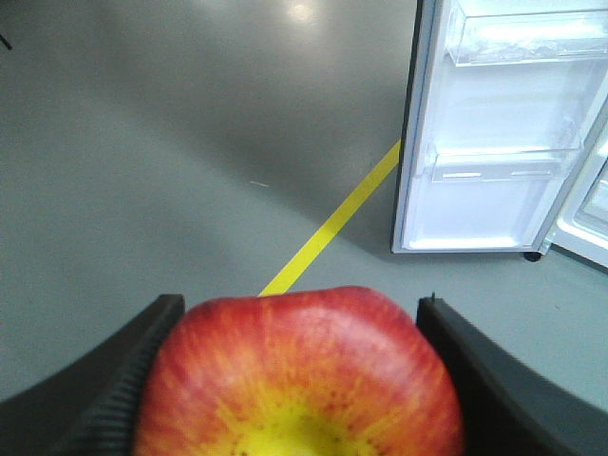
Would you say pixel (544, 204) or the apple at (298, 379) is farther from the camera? Pixel (544, 204).
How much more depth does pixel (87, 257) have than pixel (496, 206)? About 0.3 m.
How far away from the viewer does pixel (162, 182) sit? About 1.6 m.
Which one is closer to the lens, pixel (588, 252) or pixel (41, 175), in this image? Pixel (588, 252).
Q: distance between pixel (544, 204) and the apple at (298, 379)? About 1.2 m.
